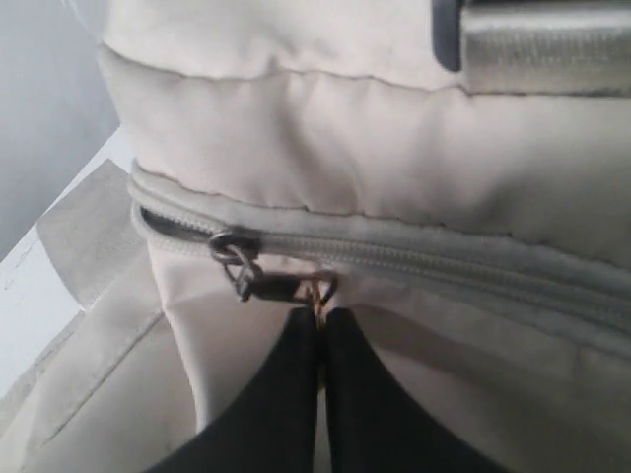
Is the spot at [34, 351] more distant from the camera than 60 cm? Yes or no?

No.

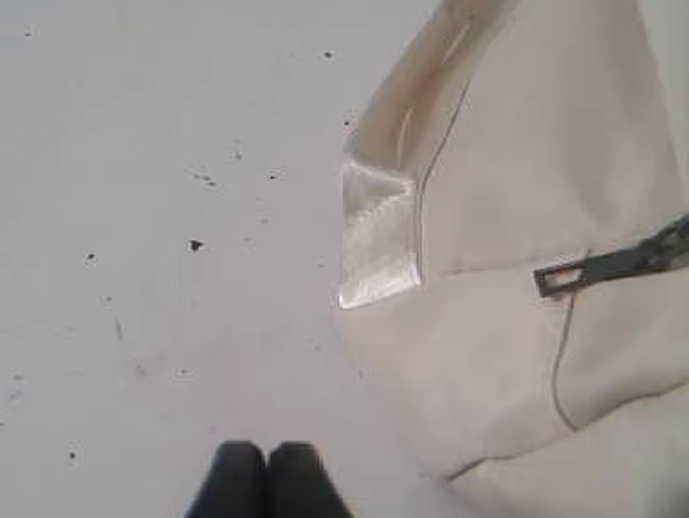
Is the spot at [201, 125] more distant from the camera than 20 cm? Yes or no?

Yes.

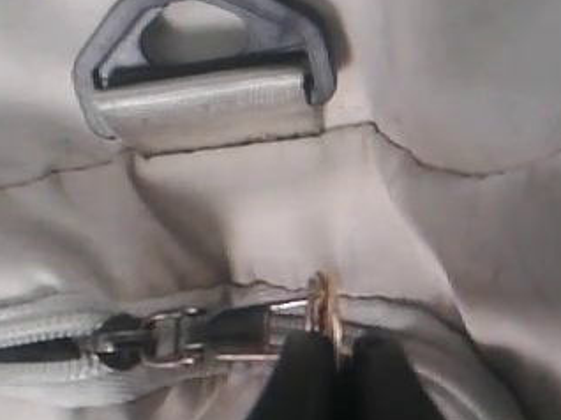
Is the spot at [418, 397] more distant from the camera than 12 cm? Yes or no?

No.

